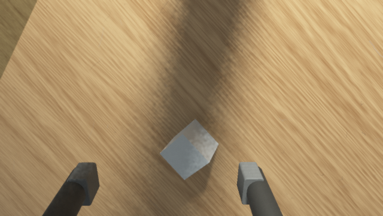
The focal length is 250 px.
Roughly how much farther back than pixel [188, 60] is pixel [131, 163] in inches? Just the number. 2.9
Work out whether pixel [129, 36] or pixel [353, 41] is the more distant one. pixel [129, 36]
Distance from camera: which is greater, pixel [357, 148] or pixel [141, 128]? pixel [141, 128]
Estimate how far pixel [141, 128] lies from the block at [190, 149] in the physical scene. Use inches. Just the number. 3.2
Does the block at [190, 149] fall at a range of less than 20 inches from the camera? Yes.
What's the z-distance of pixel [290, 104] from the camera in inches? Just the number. 8.9
